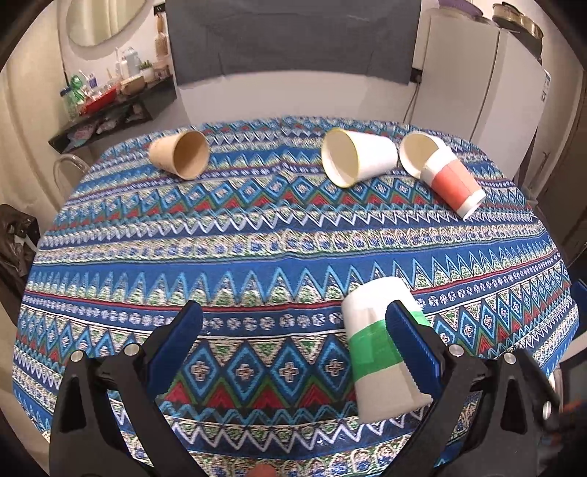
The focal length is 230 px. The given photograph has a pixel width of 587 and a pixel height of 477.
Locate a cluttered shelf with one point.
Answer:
[110, 110]

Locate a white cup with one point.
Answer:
(358, 156)

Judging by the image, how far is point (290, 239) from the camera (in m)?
0.229

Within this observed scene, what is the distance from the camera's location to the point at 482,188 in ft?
1.053

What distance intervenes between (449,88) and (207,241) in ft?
3.754

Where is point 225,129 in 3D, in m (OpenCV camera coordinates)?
(-0.129, -0.210, 0.383)

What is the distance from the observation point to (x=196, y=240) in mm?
226

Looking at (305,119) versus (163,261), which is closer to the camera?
(163,261)

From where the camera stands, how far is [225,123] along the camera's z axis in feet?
1.322

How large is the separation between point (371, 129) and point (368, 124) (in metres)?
0.025

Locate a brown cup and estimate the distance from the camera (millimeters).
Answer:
(182,154), 303 millimeters

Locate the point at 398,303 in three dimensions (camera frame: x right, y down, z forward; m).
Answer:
(0.052, 0.032, 0.101)

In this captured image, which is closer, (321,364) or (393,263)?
(321,364)

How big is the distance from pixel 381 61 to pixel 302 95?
44.6 centimetres

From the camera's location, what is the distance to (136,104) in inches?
25.05

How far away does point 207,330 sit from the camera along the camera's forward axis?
169 millimetres

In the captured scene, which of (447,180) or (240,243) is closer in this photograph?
(240,243)

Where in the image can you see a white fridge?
(488,84)

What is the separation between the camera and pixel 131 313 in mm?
170

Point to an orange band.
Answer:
(449, 180)

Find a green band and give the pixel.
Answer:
[378,345]

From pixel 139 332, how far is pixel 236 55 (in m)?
1.068

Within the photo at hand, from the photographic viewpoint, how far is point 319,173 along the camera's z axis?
30.6 centimetres
